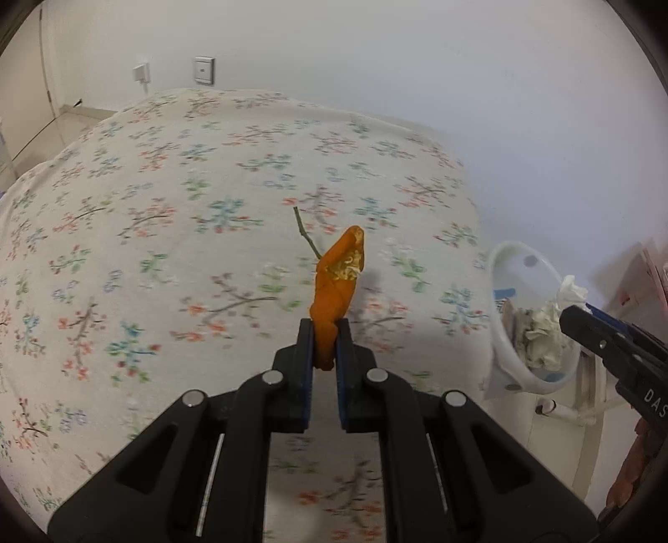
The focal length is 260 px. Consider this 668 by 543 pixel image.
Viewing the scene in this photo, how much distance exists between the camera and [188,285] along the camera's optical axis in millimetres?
154

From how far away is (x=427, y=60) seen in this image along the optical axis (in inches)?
13.26

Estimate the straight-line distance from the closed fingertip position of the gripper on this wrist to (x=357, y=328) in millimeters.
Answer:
34

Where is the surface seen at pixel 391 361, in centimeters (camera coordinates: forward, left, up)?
(14.5, -4.2, -6.1)

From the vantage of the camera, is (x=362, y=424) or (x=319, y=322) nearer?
(x=362, y=424)

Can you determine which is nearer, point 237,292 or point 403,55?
point 237,292

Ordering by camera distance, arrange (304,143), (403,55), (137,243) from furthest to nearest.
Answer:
1. (403,55)
2. (304,143)
3. (137,243)

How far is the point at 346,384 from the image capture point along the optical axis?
0.248ft

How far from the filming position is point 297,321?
15.3 centimetres

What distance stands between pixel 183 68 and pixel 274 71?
0.368m

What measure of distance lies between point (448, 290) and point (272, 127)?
265mm

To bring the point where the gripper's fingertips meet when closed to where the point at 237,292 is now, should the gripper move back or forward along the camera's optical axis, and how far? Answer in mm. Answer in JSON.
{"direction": "forward", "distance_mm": 27}

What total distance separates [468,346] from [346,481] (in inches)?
4.80

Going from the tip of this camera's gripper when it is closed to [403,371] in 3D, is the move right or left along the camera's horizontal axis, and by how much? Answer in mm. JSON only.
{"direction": "right", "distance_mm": 49}

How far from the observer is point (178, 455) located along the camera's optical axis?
43 millimetres

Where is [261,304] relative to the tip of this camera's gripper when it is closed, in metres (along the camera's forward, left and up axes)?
(0.025, 0.038, 0.009)

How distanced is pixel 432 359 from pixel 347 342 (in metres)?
0.086

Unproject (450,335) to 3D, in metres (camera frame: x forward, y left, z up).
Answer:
(0.160, -0.089, -0.051)

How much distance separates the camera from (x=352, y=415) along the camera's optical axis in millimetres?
65

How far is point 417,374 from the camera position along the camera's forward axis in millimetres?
141

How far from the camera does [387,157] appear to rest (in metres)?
0.276

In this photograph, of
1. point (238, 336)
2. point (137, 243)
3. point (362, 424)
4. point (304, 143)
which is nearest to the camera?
point (362, 424)

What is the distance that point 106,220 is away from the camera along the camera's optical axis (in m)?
0.171

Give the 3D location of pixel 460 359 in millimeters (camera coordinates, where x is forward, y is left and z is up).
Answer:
(149, -95, -66)

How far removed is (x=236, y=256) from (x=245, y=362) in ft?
0.249

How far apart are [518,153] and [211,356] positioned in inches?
22.81

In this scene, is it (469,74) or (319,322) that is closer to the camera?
(319,322)
